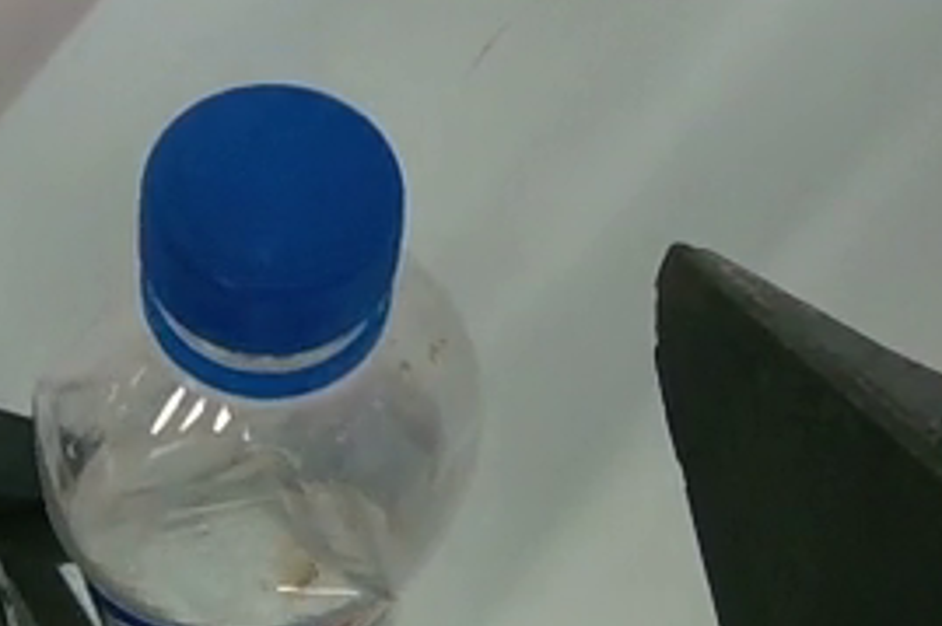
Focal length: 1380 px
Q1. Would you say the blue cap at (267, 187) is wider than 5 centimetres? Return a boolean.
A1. False

